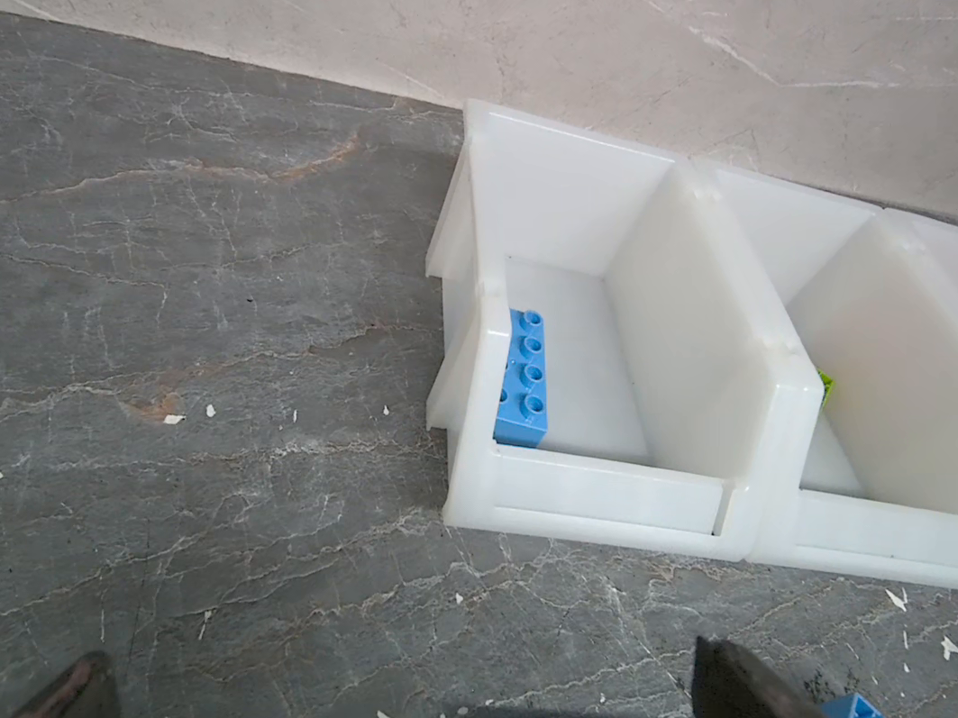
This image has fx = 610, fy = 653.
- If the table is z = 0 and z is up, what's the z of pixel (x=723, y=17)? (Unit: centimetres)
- 8.4 cm
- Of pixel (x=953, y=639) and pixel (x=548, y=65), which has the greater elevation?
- Pixel (x=548, y=65)
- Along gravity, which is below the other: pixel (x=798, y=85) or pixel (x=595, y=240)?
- Pixel (x=595, y=240)
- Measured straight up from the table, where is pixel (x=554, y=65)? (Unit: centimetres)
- 2.7 cm
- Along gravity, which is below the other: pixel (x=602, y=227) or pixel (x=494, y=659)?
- Pixel (x=494, y=659)
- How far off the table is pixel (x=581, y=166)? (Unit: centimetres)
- 6.6 cm
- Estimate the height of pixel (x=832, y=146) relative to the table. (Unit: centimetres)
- 1.5 cm
